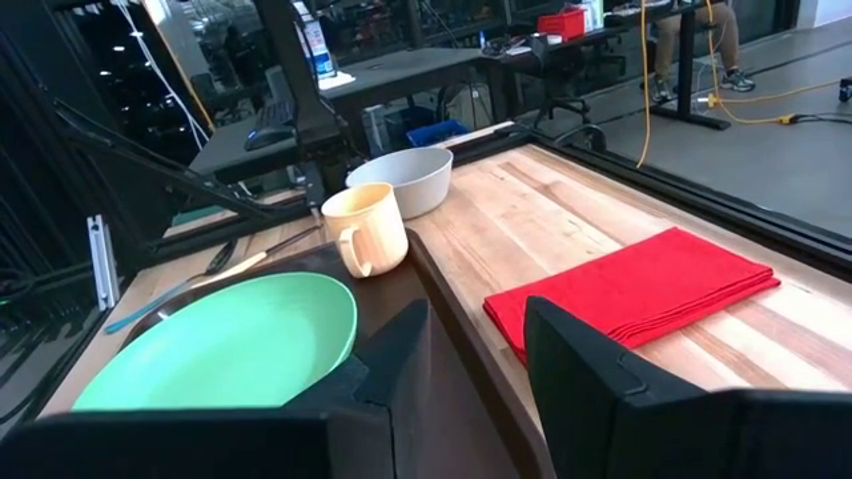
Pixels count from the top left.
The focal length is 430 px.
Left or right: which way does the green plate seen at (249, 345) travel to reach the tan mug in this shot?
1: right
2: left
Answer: 1
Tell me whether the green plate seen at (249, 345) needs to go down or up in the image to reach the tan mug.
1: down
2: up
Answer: 2
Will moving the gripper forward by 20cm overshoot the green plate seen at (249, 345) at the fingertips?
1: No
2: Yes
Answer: 1
